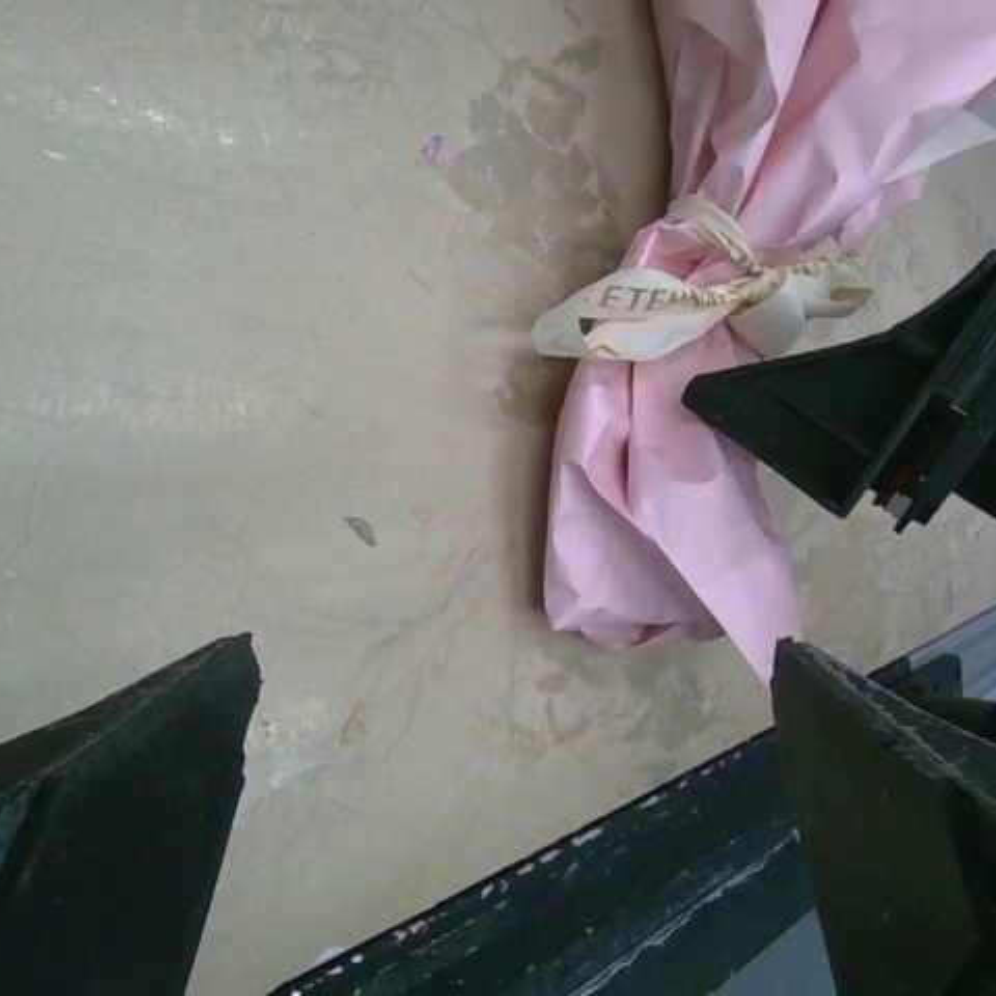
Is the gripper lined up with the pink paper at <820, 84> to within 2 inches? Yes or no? No
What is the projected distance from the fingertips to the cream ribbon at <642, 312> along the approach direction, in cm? 19.3
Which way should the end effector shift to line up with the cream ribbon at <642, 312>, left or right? right
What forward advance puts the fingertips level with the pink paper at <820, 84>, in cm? 27.7
